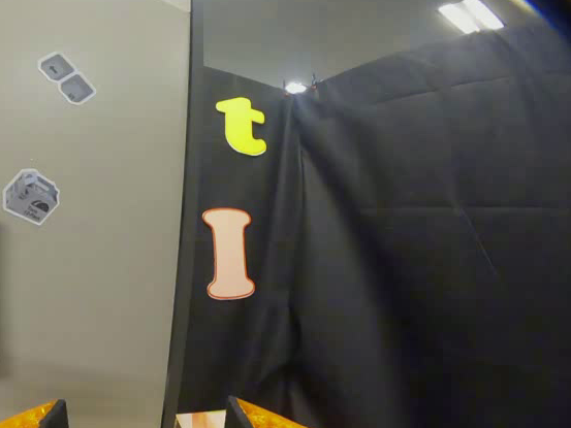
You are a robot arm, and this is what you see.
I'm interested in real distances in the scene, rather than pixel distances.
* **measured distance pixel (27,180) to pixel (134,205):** 10.2 cm
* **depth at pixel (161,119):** 30.0 cm
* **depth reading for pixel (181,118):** 32.1 cm
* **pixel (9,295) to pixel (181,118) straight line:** 25.8 cm
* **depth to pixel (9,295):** 17.3 cm
